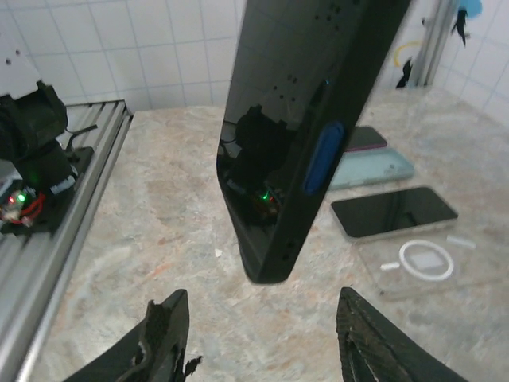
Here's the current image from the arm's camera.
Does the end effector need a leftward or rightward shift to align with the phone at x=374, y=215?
Right

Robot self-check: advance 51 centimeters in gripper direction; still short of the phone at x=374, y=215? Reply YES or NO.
NO

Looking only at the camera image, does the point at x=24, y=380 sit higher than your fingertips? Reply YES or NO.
NO

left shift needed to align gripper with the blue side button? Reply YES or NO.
NO

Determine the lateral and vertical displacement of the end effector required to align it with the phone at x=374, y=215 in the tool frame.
14.0 centimeters right; 12.4 centimeters down

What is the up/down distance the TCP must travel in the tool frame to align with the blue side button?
5.5 centimeters up

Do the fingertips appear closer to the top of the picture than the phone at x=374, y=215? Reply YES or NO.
NO

